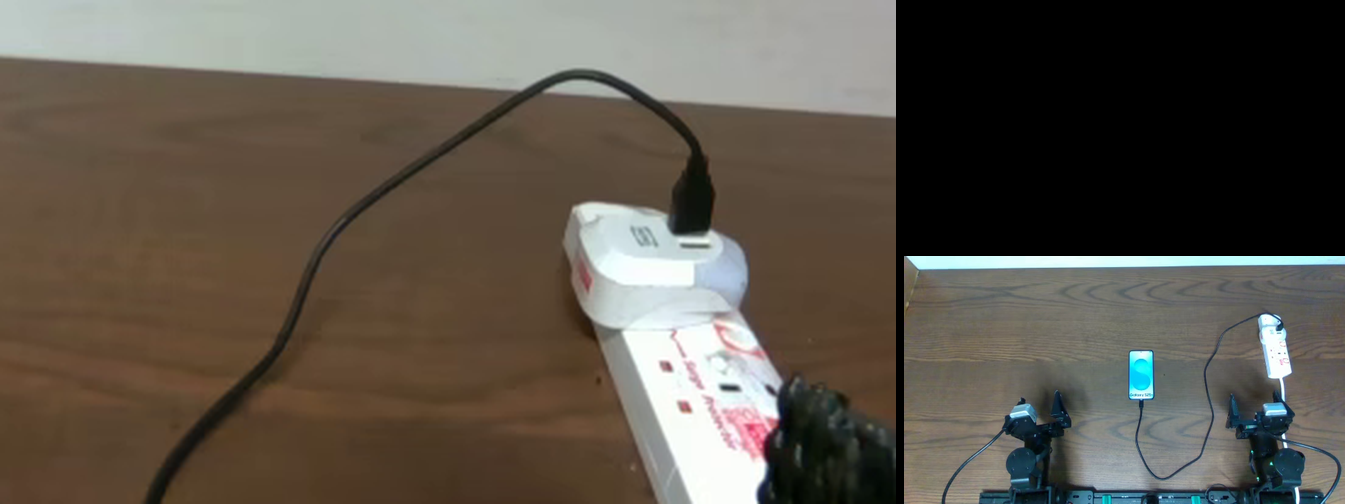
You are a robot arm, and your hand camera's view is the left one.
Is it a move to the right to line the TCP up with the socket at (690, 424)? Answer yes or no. Yes.
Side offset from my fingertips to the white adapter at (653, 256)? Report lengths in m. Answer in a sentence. For the fingers to line up with the white adapter at (653, 256), the hand should shift 0.124 m to the right.
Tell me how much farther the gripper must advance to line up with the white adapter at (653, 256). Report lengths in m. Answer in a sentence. The gripper's remaining advance to be level with the white adapter at (653, 256) is 0.219 m.
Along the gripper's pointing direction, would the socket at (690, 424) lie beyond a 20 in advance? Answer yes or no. No.
